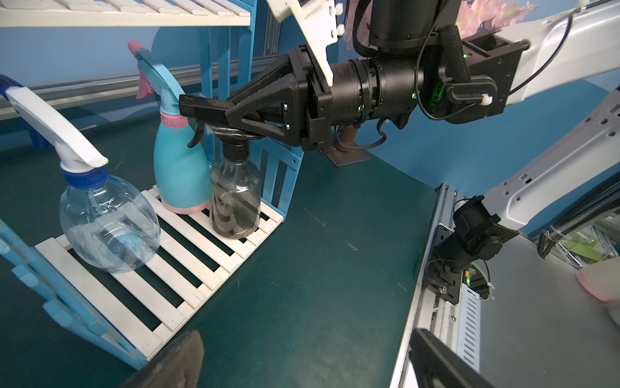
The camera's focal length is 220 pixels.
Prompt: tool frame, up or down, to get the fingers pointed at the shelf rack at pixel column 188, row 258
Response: Down

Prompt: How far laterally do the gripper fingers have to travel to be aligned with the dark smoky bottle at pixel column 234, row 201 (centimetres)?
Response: Left 10.0 centimetres

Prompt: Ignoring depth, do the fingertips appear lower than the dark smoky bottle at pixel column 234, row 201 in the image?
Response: Yes

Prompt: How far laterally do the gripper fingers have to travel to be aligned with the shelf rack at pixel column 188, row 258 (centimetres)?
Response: Left 17.1 centimetres

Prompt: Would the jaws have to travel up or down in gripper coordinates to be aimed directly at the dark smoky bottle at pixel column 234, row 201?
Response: Down

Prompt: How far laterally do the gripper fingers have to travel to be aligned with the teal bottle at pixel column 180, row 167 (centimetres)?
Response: Left 17.5 centimetres

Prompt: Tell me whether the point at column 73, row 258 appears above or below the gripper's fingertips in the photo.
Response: Above

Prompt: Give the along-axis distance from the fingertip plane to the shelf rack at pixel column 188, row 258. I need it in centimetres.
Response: 18.6 centimetres

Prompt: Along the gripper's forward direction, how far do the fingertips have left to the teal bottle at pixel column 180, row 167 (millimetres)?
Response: 227 millimetres

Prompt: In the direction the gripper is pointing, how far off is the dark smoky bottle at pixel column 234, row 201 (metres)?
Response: 0.207 metres

